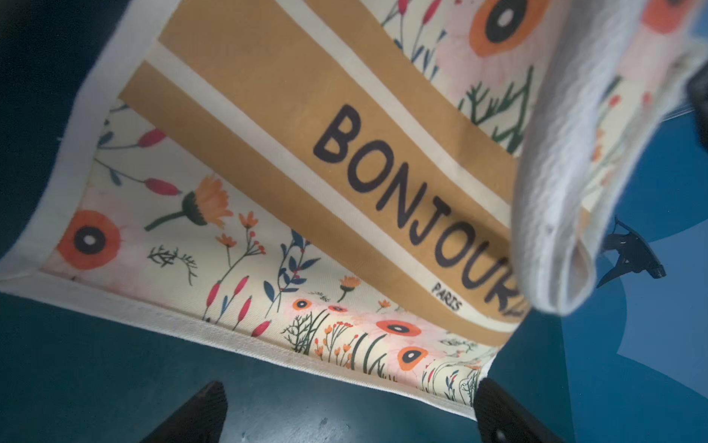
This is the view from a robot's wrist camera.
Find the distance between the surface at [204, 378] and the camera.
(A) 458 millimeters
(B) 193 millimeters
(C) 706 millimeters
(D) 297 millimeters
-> B
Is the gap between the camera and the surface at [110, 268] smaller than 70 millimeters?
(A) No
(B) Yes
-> A
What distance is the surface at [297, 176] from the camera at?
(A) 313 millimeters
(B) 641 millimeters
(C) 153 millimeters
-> C
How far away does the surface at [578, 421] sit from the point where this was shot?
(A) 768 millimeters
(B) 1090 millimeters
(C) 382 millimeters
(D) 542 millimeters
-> D
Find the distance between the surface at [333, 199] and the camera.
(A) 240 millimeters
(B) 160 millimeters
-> B
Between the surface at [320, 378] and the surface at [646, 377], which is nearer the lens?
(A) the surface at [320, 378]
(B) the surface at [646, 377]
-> A
